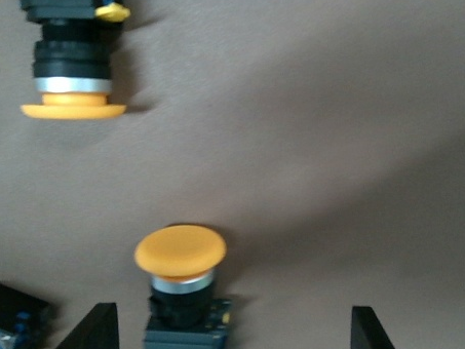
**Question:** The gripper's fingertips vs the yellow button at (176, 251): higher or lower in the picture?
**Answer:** Lower.

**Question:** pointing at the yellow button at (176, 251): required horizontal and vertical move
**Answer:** Left by 2.8 cm, up by 2.2 cm.

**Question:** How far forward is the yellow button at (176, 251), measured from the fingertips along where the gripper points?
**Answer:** 1.3 cm.

